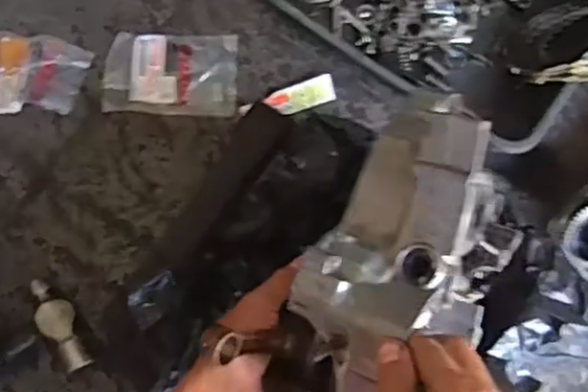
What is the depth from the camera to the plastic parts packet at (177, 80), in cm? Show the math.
Opposite edges: (102, 73), (237, 76)
Physical size parallel to the image plane: about 15.7 cm
Apparent size = sqrt((237 - 102)^2 + (76 - 73)^2) = 135 px
Focal length: about 650 px
Depth = focal length * physical size / apparent size = 650 * 15.7 / 135 = 75.6 cm
